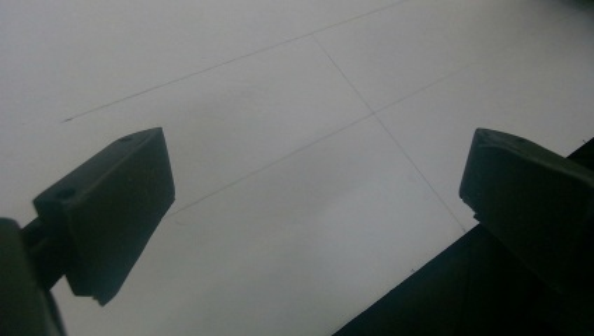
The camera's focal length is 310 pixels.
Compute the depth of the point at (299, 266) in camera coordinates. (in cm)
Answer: The point at (299, 266) sits about 18.3 cm away.
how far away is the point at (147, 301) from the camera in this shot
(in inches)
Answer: Depth: 6.4 in.
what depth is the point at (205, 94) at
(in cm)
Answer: Roughly 22.4 cm from the viewpoint.
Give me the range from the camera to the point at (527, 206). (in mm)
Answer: Depth: 73 mm.
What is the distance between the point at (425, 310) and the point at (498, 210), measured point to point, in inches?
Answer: Somewhere around 4.9 in.
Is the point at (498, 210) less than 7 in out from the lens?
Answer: Yes.
